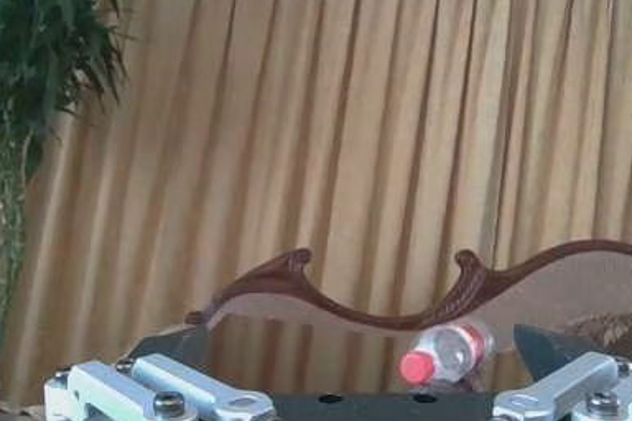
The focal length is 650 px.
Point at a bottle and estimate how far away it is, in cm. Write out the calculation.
Position in the image: (448, 352)
Endpoints: (422, 334), (465, 377)
Apparent size = sqrt((465 - 422)**2 + (377 - 334)**2) = 61 px
True size ~ 7.1 cm
Depth = focal length * true size / apparent size = 650 * 7.1 / 61 = 75.7 cm
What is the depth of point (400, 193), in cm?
273.5
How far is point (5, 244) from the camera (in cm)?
201.5
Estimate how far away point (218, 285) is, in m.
2.66
